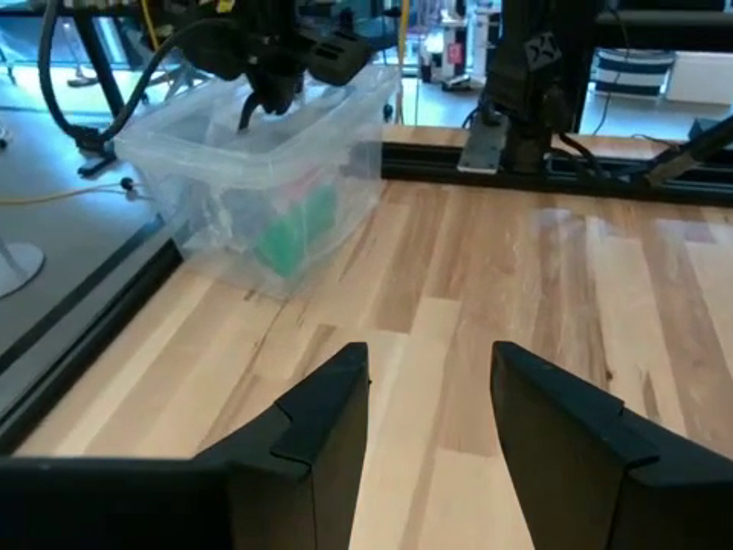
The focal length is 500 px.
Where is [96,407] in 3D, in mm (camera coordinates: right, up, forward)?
(-230, -113, 419)

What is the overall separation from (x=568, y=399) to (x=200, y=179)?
0.423 m

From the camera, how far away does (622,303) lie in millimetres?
474

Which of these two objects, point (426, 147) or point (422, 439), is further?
point (426, 147)

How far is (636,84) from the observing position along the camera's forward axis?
3.334 m

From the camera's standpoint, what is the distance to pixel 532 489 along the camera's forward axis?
0.083 m

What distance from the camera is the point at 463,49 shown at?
3513 mm

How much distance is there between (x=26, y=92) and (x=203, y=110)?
4.605 m

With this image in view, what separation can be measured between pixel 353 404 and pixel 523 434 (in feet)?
0.097

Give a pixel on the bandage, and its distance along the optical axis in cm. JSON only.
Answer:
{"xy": [293, 231], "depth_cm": 48.3}

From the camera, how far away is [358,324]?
1.562 feet

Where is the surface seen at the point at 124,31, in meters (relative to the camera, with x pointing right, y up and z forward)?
(-1.696, 1.707, 3.466)

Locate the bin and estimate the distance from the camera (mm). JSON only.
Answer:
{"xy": [208, 153], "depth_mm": 425}

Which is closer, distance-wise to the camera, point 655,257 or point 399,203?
point 655,257

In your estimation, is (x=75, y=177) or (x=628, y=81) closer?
(x=75, y=177)

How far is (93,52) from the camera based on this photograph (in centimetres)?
268.1

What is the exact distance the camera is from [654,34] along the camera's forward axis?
85.5 centimetres

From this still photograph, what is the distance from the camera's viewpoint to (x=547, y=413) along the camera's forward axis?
7.4cm

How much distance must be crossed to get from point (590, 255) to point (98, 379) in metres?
0.508
